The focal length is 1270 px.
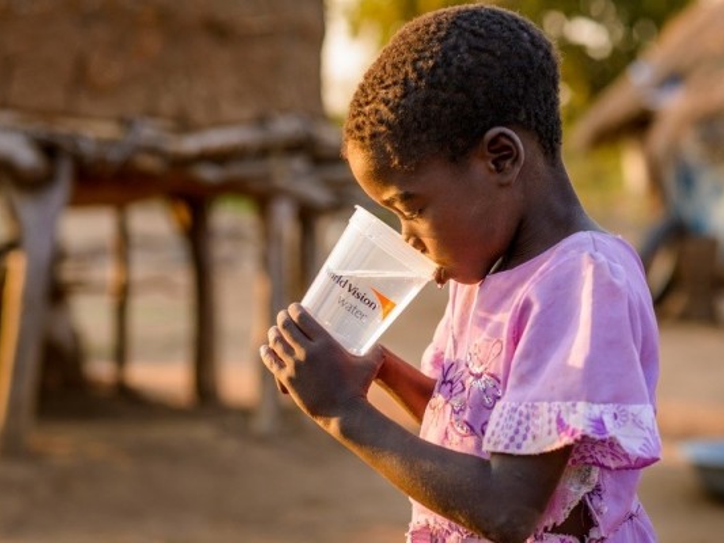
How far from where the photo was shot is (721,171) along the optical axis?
1426 cm

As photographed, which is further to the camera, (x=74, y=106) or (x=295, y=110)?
(x=295, y=110)

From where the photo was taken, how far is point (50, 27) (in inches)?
274

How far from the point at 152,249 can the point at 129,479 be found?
14370 mm

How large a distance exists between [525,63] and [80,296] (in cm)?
1738

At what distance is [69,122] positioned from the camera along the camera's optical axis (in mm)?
7066

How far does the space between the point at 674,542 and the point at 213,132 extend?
370cm

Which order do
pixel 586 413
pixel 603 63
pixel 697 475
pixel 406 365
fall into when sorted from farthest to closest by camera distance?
pixel 603 63
pixel 697 475
pixel 406 365
pixel 586 413

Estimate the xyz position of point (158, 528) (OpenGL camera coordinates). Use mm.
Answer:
(-969, -1225, -6043)

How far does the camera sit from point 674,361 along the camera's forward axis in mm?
12123

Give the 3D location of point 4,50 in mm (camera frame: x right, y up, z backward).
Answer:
(-1922, 1187, -6842)

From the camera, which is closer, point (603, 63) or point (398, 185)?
point (398, 185)

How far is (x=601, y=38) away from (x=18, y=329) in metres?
17.3

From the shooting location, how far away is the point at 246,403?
375 inches

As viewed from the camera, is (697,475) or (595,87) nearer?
(697,475)

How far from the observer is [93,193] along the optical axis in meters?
8.63

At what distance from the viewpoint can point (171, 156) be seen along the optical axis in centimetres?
743

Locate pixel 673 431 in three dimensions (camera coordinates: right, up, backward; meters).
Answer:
(2.21, -1.13, -8.98)

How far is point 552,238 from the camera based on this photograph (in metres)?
1.60

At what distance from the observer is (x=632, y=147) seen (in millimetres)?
18067

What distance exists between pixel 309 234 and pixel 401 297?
25.3 feet

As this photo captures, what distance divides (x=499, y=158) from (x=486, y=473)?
1.25 feet

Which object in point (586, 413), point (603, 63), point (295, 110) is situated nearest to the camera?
point (586, 413)
